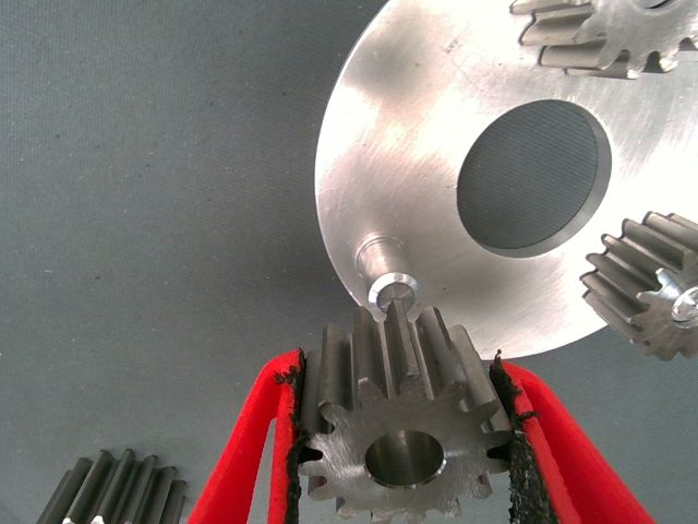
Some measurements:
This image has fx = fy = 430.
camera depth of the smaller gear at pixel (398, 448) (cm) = 8.5
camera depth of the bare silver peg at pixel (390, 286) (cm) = 12.1
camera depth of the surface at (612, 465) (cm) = 22.7
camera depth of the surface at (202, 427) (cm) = 18.1
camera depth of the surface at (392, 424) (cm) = 7.5
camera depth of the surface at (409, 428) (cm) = 7.6
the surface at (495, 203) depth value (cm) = 14.8
